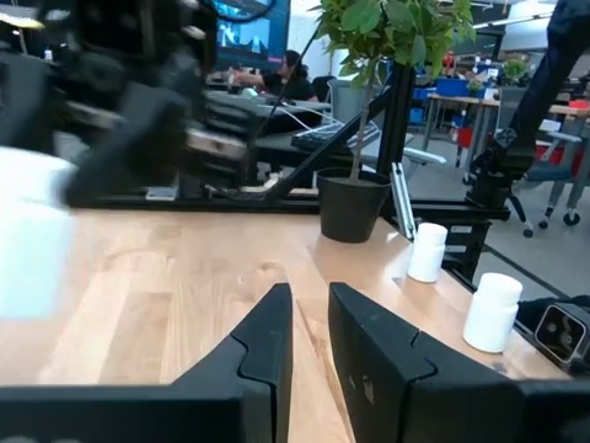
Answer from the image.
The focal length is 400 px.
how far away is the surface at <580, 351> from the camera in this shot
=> about 38.0 centimetres
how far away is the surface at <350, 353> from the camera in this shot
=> about 8.5 centimetres
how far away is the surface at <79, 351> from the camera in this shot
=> about 34.4 centimetres
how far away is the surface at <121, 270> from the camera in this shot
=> about 49.0 centimetres
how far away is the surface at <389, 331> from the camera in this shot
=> about 7.6 centimetres
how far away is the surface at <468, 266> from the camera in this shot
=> about 83.8 centimetres
